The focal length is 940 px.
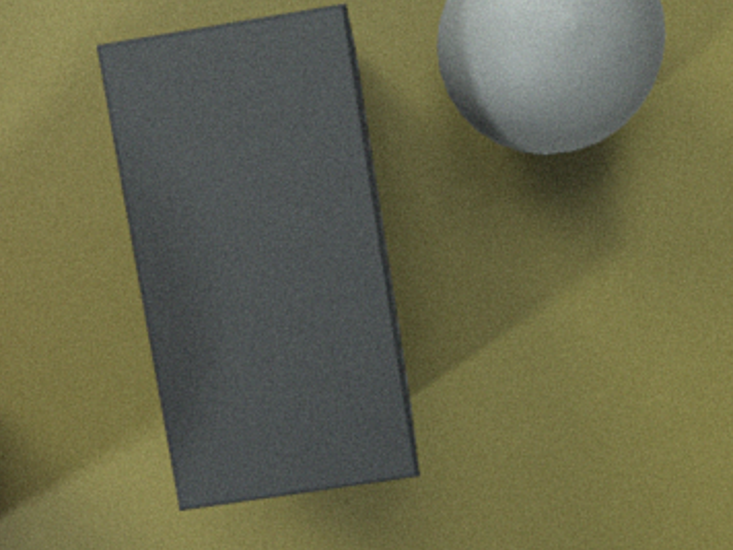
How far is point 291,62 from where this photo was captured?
14.8 cm

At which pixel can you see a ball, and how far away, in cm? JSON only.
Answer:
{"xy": [550, 40], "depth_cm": 16.0}

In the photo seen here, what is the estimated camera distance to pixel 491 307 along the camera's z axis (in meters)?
0.21

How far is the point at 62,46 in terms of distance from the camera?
8.01 inches

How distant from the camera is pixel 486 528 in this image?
21.3cm

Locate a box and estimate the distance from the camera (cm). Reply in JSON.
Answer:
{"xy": [262, 256], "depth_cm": 15.2}

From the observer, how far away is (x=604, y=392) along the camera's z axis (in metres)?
0.21

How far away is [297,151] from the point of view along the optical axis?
15.0 cm
